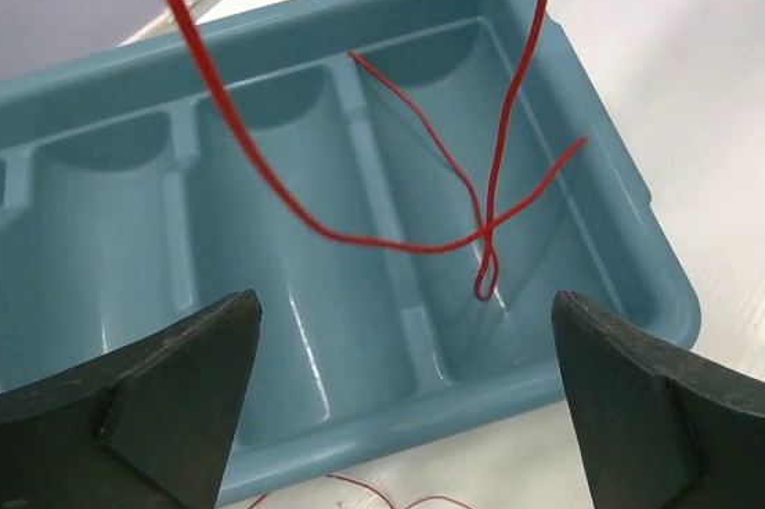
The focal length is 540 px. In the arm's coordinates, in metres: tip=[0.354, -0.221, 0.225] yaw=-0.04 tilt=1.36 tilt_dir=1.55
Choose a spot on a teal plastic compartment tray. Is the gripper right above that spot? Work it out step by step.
Teal plastic compartment tray: pixel (125, 210)
Spot straight below the gripper: (440, 391)
Error right in the image ≈ -0.240 m
Error up in the image ≈ 0.153 m
Image right, in the arm's axes = (cos(yaw), sin(yaw)) = (cos(-0.04), sin(-0.04)) = (0.999, -0.040)
Image up, in the arm's axes = (-sin(yaw), cos(yaw)) = (0.040, 0.999)
Move = error right * image right + error up * image up = -0.240 * (0.999, -0.040) + 0.153 * (0.040, 0.999) = (-0.234, 0.162) m
Goal = tip + move = (0.354, -0.221) + (-0.234, 0.162) = (0.120, -0.059) m
Distance to move = sqrt((-0.234)^2 + 0.162^2) = 0.285 m
Lined up (within 0.02 m)? 0.285 >= 0.02, so no
